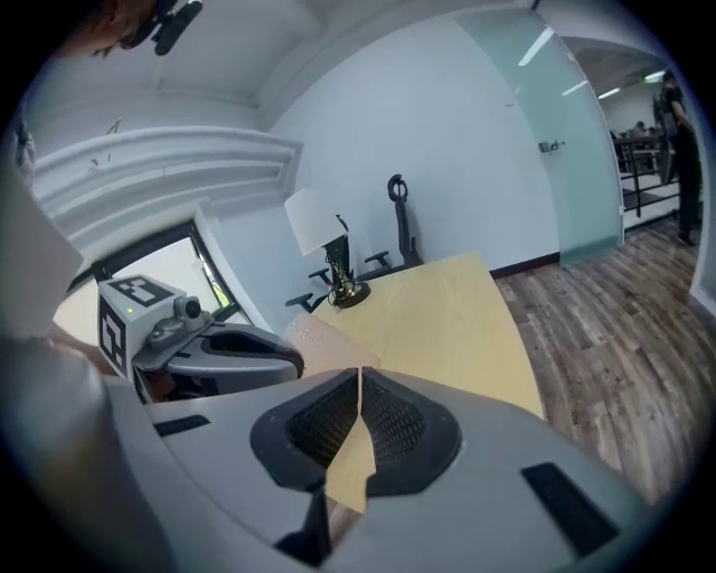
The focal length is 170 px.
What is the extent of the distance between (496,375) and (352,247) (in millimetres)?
1713

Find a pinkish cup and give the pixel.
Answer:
(326, 343)

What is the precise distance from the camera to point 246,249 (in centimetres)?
132.6

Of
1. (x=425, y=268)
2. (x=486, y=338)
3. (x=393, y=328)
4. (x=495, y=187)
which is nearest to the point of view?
(x=486, y=338)

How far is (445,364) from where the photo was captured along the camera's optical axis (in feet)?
0.699

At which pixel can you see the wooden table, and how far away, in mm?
(448, 313), 299 mm

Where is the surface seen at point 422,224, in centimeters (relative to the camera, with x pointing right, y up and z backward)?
(55.5, 53.7, -138.5)

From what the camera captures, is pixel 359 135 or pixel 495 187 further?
pixel 359 135

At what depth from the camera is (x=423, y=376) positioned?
0.214 m

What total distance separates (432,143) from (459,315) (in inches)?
56.63

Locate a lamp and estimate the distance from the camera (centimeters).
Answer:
(316, 223), 45.6 centimeters

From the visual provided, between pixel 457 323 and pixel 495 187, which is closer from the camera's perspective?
pixel 457 323

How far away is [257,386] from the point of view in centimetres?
10.2

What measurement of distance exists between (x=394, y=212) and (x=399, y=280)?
1.113 meters

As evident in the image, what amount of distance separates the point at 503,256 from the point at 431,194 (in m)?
0.839

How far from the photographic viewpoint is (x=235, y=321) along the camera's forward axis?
134.5 centimetres

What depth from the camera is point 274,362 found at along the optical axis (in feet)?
0.371

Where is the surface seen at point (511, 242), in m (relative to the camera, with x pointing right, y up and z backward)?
(1.291, 0.366, -1.119)

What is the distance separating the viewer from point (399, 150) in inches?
45.29

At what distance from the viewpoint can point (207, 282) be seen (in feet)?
4.446
